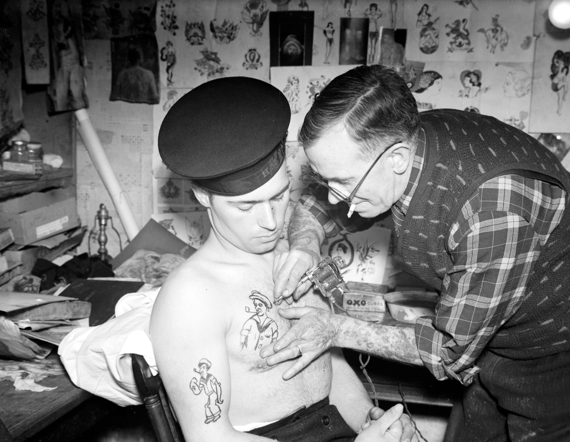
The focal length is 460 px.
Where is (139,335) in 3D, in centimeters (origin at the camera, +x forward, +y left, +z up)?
(125, 40, -31)

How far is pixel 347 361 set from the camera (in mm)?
2031

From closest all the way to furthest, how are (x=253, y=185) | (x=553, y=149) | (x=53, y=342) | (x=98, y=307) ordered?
(x=253, y=185) < (x=53, y=342) < (x=98, y=307) < (x=553, y=149)

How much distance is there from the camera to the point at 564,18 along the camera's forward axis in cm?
198

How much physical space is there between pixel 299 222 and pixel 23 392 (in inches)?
42.6

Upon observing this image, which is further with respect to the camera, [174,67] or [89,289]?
[174,67]

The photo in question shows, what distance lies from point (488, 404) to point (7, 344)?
1.75 meters

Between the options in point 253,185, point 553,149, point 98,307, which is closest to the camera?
point 253,185

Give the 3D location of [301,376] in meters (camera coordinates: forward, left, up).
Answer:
(1.41, -0.05, -0.48)

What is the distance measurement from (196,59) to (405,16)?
3.43 ft

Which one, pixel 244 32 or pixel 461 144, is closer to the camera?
pixel 461 144

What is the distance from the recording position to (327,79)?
2.25 m

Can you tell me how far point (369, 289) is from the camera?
91.5 inches

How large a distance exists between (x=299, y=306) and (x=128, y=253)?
4.43ft

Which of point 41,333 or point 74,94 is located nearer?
point 41,333

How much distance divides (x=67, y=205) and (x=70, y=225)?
105 mm

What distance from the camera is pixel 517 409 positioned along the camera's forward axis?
1.56 metres

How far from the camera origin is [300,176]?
93.7 inches

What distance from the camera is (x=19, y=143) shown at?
209cm

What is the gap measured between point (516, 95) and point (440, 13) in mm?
525

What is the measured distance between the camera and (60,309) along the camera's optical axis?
1.66m

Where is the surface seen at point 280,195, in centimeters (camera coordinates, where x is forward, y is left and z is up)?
(136, 1, 8)

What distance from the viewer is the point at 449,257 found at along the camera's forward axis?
4.40 feet
